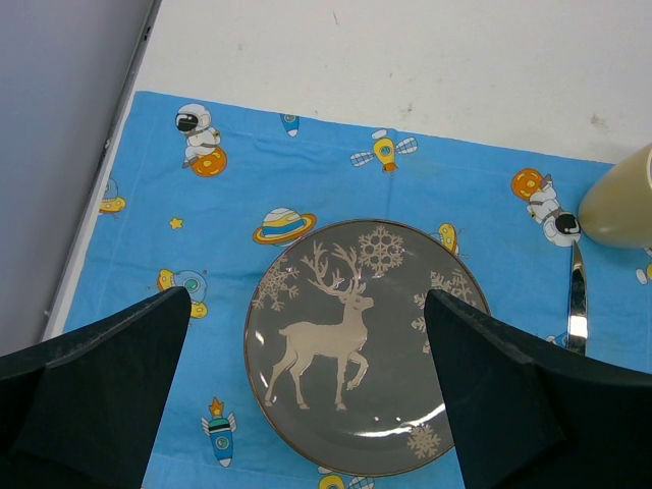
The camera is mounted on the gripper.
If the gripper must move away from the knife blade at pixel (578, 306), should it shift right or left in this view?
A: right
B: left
B
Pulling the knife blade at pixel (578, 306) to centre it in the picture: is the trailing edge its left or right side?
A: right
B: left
A
